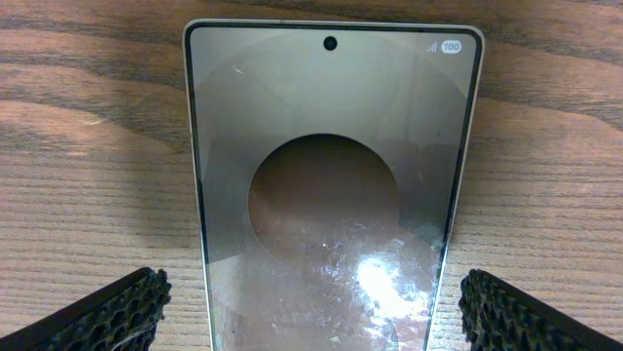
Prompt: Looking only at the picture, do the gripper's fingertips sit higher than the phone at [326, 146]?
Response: No.

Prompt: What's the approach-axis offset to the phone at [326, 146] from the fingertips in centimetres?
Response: Something like 1.3 centimetres.

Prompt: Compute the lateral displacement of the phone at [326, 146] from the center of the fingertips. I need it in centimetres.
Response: Should be 0.4 centimetres to the right.

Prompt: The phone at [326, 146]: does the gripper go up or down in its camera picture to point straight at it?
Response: Up.

